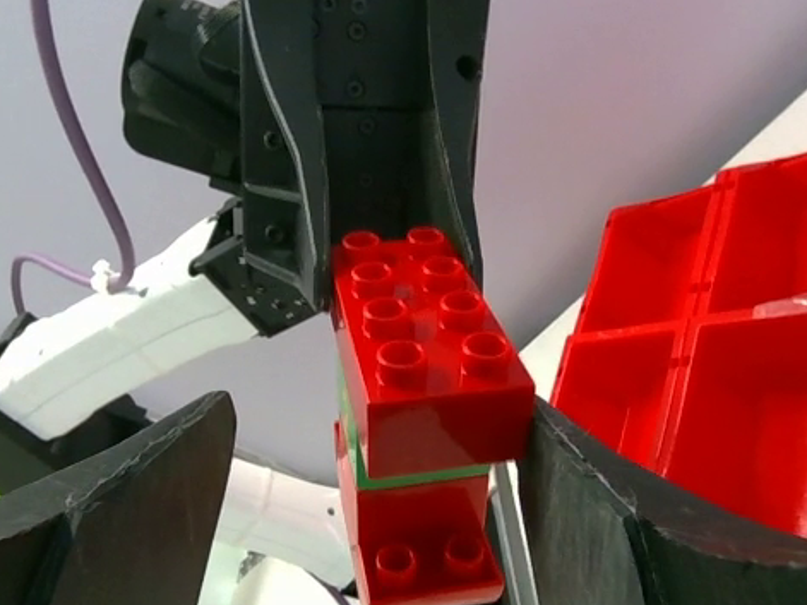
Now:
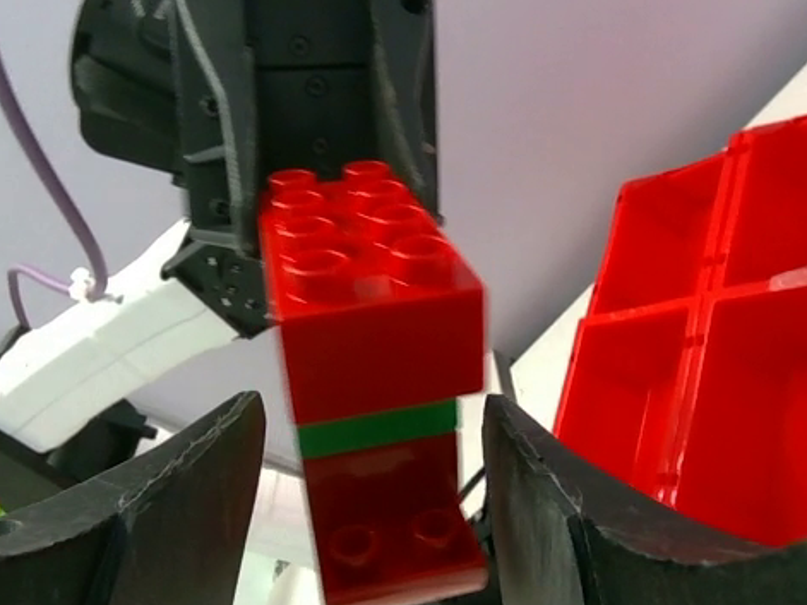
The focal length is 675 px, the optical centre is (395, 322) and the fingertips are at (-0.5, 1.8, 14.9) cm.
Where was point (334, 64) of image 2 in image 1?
[385, 106]
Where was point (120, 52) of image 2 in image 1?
[174, 60]
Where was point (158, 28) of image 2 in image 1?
[220, 54]
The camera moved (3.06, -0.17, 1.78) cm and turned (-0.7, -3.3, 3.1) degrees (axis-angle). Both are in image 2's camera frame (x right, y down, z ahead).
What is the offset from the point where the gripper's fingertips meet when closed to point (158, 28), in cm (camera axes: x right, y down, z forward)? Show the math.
Match in image 1: (220, 54)
Lens distortion: small
Without the rotation = (220, 54) rotated by (0.7, 3.3, -3.1) degrees = (246, 57)
Shift in x = 246 - 158 = 88 px
Pixels from centre = 246 - 395 = -149 px
Depth = (focal length * move right - pixels from centre * move ahead) / shift = (675 * 3.06 - (-149) * 1.78) / 88 = (2065.5 - (-265.22)) / 88 = 2330.72 / 88 = 26.5 cm
Right of the camera = (x - centre x) * depth / focal length = (158 - 395) * 26.5 / 675 = -9.3 cm
Down from the camera = (y - centre y) * depth / focal length = (28 - 322) * 26.5 / 675 = -11.5 cm
Offset = (right, down, depth) - fingertips = (-9.3, -11.5, 26.5) - (-0.5, 1.8, 14.9) = (-8.8, -13.3, 11.6) cm
Would the fingertips close on that exact spot? no
